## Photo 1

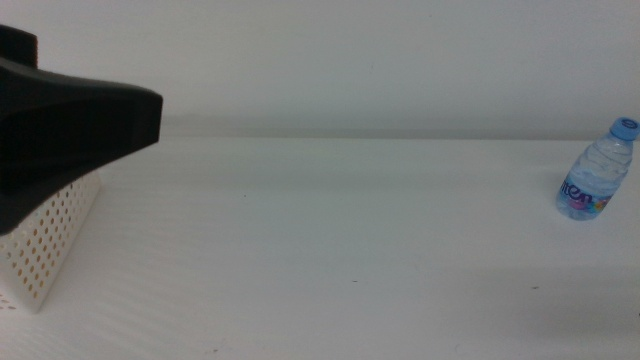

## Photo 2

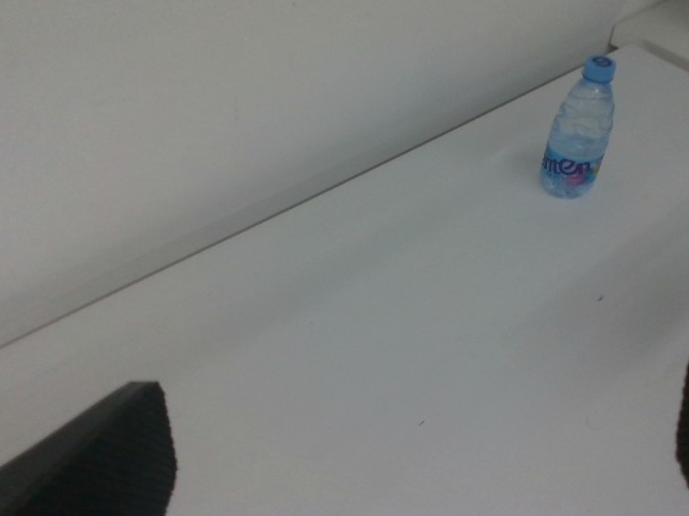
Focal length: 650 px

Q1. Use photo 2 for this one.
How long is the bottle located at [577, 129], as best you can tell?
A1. Approximately 15.3 centimeters.

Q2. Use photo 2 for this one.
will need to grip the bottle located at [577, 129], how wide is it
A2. About 6.0 centimeters, judging by the image.

